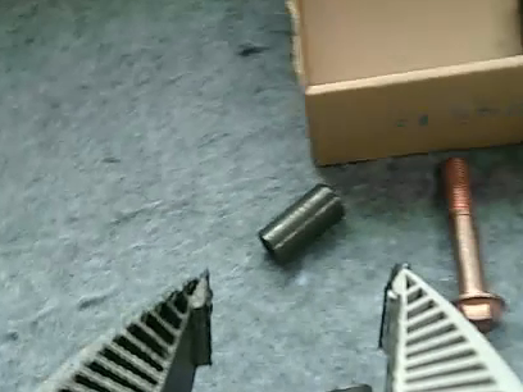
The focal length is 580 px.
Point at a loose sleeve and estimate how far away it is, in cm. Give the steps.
Location: (301, 222)
Endpoints: (266, 252), (337, 195)
Apparent size = sqrt((337 - 266)^2 + (252 - 195)^2) = 91 px
Actual size ≈ 3.7 cm
Distance from the camera = focal length * actual size / apparent size = 580 * 3.7 / 91 = 23.6 cm
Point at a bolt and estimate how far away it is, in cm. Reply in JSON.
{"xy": [465, 245], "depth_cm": 22.2}
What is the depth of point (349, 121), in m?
0.232
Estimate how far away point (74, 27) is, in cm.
34.6
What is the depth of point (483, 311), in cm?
20.3
